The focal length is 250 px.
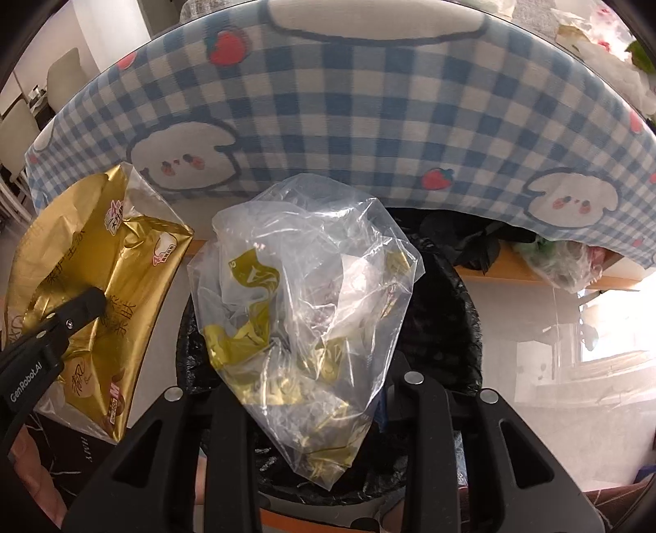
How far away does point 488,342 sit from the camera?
42.4 centimetres

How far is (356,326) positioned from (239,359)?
0.04 m

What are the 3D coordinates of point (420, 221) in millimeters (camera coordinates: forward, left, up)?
(303, -108, 57)

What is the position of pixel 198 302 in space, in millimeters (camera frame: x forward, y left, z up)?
(80, 48, -13)

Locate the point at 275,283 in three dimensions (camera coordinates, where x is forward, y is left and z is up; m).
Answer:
(0.077, 0.018, -0.005)

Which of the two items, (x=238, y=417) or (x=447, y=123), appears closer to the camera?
(x=238, y=417)

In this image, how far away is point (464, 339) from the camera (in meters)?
0.20

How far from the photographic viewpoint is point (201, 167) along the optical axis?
16.9 cm

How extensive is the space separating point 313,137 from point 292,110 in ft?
0.07

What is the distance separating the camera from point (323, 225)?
9.1 cm

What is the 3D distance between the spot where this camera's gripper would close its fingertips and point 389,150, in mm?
115

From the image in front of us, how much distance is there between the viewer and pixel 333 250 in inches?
3.42

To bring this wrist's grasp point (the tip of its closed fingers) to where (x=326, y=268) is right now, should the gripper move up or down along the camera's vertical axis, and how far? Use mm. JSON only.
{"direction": "up", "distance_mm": 36}

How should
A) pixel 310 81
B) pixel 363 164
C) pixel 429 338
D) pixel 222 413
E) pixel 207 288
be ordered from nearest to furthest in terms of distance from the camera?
pixel 222 413
pixel 207 288
pixel 310 81
pixel 363 164
pixel 429 338

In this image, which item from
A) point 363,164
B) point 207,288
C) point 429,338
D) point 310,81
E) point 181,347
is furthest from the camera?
point 429,338

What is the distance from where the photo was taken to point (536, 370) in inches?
15.34

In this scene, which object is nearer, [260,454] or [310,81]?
[310,81]

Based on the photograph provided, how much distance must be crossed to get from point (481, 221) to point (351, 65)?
26.9 cm

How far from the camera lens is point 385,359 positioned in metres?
0.08

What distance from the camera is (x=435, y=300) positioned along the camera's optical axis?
0.760 ft

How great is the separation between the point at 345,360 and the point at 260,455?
0.602 ft

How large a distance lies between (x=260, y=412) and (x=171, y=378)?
52.1 cm

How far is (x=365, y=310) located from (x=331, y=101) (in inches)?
4.33

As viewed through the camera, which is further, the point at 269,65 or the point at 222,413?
the point at 269,65

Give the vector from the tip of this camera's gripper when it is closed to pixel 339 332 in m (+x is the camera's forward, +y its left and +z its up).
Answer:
(-0.051, 0.000, 0.016)

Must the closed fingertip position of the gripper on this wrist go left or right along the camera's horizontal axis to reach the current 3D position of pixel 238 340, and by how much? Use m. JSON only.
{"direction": "left", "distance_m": 0.031}

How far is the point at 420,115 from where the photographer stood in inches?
4.57
